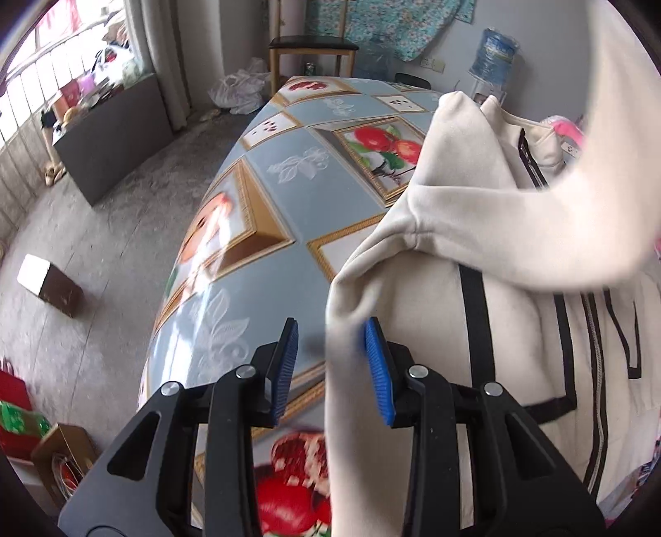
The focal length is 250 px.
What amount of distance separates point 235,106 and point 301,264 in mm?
1413

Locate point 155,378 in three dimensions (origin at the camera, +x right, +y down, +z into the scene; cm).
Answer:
(-11.6, 7.6, 12.4)

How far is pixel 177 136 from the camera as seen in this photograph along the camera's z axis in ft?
3.44

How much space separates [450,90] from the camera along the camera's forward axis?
1395 mm

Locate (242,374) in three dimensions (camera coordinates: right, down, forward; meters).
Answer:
(-0.030, 0.037, 0.075)

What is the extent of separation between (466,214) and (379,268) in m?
0.07

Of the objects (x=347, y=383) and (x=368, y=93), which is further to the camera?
(x=368, y=93)

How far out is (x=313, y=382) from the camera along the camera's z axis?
12.2 cm

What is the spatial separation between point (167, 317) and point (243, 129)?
120.5 centimetres

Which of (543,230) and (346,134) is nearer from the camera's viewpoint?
(543,230)

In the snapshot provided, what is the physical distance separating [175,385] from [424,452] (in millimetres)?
77

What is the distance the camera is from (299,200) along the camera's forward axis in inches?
7.48

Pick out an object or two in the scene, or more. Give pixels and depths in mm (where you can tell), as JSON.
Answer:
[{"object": "grey cabinet", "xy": [111, 136]}, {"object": "cream fleece jacket", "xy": [475, 198], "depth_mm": 142}, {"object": "wooden chair", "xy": [311, 45], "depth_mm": 843}, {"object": "small box", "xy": [49, 284]}, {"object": "table", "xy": [280, 173], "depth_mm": 208}, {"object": "water jug", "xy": [495, 54]}]

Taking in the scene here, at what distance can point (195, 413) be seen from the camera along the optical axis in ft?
0.21

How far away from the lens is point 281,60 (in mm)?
1179

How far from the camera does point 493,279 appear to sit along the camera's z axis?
147 millimetres

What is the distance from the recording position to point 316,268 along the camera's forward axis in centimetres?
15.9

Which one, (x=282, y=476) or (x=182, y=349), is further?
(x=182, y=349)
